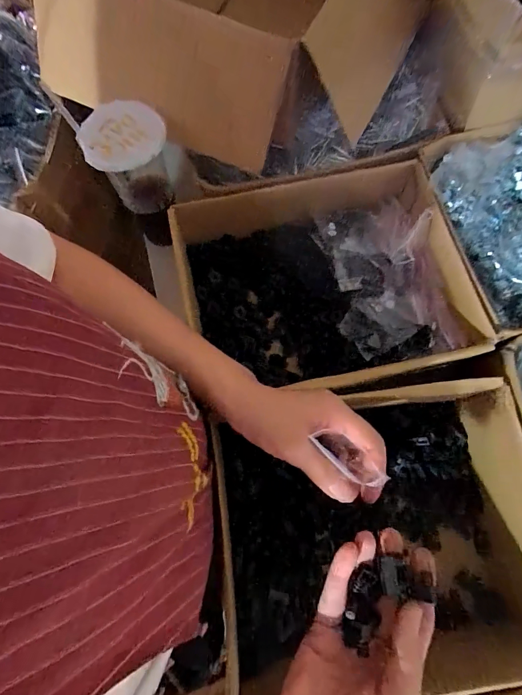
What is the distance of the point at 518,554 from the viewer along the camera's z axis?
1.338ft

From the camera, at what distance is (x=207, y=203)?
17.71 inches

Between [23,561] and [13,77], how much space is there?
2.033ft

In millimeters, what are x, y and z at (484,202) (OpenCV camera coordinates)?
(270, -176, 445)

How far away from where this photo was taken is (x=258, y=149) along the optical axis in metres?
0.524

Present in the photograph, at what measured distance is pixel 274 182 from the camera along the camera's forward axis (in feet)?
1.461

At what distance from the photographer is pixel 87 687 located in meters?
0.152

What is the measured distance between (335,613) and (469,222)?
16.99 inches

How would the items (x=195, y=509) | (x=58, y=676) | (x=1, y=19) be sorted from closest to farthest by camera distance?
(x=58, y=676), (x=195, y=509), (x=1, y=19)

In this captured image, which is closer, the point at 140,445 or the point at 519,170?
the point at 140,445

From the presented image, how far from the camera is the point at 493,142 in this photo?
459 mm

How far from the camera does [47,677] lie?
0.458ft

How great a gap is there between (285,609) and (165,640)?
20.8cm

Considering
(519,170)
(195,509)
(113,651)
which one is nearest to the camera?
(113,651)

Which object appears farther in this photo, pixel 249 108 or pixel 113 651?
pixel 249 108

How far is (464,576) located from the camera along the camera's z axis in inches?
16.26

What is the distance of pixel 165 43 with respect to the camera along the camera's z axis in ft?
1.331

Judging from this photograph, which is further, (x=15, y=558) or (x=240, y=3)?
(x=240, y=3)

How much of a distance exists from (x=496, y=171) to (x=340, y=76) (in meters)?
0.631

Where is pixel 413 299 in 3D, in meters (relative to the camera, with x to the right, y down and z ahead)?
(0.196, -0.062, 0.472)

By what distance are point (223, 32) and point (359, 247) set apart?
0.268m

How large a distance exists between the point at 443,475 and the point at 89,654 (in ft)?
1.274

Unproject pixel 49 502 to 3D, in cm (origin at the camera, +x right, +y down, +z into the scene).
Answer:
(-9.5, 7.0, 16.6)
